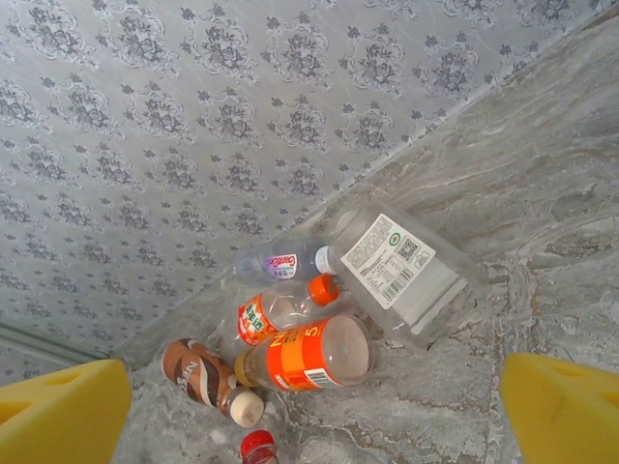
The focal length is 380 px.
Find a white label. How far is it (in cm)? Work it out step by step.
Pixel: (388, 258)
Endpoints: (363, 285), (409, 233)
Size in the image = √((409 - 363)² + (285 - 233)²) = 69 px
Physical size ≈ 5.9 cm
Distance from the camera = focal length × physical size / size in the image = 380 × 5.9 / 69 = 32.5 cm
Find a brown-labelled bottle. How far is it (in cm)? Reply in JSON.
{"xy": [190, 366], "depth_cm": 43.9}
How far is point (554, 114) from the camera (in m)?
0.35
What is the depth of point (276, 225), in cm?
59.3
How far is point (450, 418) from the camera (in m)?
0.27
